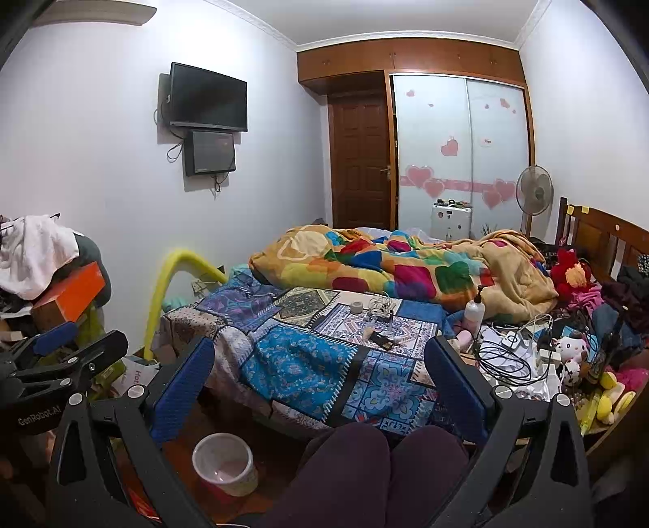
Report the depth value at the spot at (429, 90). It's about 185.0 cm away.
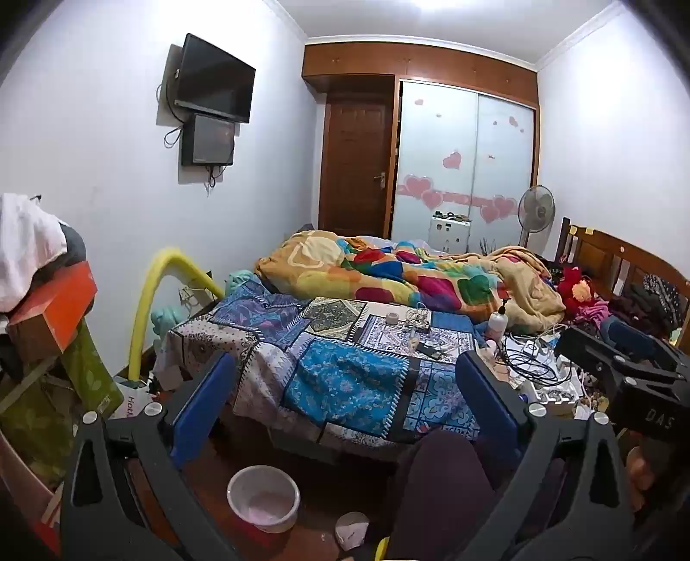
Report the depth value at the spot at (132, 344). It's about 91.9 cm away.
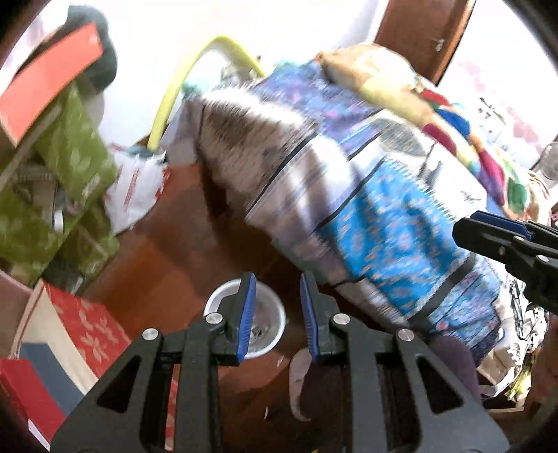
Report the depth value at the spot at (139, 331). It's about 52.3 cm away.
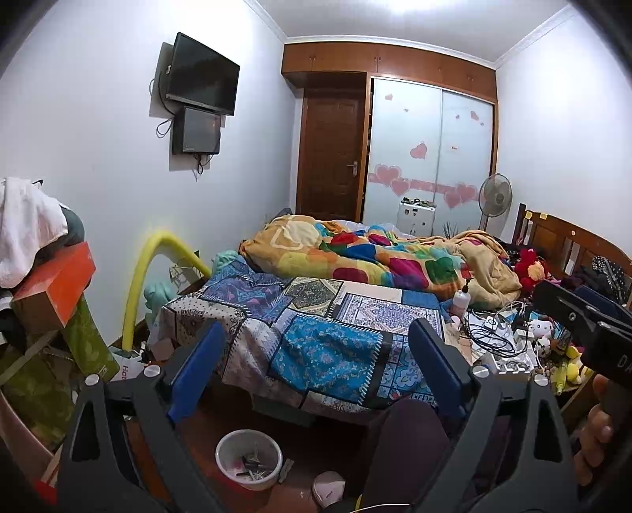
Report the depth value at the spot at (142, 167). It's about 94.7 cm away.
